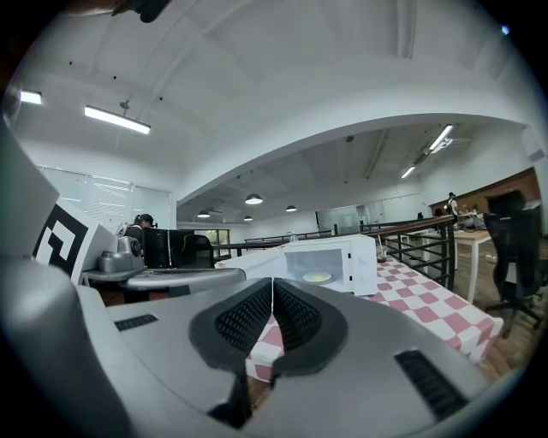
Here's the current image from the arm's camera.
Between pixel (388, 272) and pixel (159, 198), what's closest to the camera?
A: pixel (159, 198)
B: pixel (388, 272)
B

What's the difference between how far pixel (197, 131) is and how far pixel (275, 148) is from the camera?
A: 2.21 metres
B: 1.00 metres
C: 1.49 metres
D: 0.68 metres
B

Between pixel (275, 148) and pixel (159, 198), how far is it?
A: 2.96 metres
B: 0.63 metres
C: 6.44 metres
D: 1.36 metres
A

